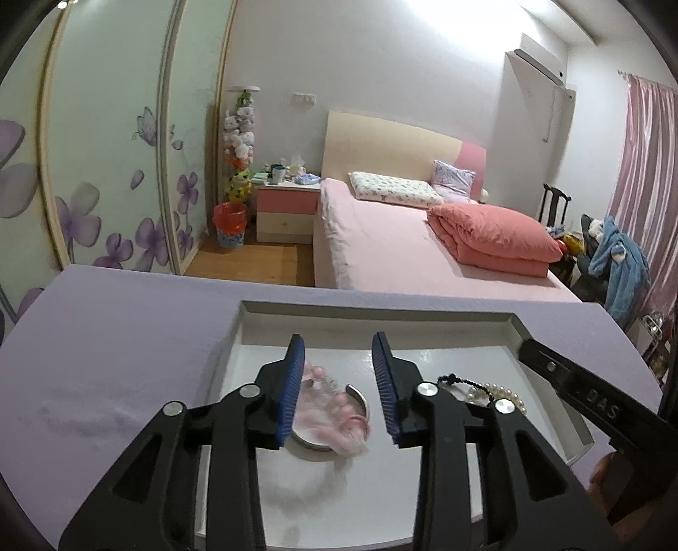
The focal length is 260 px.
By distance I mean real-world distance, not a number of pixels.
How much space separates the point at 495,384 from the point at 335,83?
211.0cm

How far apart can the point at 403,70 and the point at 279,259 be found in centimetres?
178.5

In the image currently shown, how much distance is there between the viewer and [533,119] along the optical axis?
1.770m

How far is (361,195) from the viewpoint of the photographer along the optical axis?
64.37 inches

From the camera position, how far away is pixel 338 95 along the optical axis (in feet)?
5.451

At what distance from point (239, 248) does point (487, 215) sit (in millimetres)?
1613

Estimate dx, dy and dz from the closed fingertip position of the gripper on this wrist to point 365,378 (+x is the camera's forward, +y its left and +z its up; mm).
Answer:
(88, -24, -56)

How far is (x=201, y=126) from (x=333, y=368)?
6.044 feet

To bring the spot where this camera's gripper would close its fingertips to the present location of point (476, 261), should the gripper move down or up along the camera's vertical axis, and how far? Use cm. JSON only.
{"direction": "up", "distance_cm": 10.1}

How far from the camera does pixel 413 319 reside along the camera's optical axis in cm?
26.4

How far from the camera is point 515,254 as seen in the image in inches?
41.60

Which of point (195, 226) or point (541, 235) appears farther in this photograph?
point (195, 226)

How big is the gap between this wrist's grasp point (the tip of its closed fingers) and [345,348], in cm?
12.1

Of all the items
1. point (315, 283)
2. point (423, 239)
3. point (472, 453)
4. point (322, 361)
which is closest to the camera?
point (472, 453)

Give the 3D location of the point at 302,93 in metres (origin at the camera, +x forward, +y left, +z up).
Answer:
(1.624, 0.272, 1.385)

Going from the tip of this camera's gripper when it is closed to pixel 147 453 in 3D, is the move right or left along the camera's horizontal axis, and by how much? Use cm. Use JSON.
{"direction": "left", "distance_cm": 4.8}

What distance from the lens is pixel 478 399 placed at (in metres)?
0.199

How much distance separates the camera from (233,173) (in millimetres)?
1787

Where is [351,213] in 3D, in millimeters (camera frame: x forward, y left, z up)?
(1418, -71, 342)

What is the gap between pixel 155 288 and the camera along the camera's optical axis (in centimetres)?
27.1

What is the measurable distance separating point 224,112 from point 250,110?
23.8 cm

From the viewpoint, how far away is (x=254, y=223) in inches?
76.75

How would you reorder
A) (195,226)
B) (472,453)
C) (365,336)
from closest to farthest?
(472,453), (365,336), (195,226)

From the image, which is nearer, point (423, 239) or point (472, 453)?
point (472, 453)

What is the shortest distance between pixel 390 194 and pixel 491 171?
4.283ft

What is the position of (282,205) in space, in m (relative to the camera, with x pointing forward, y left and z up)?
(1.772, 0.389, 0.494)
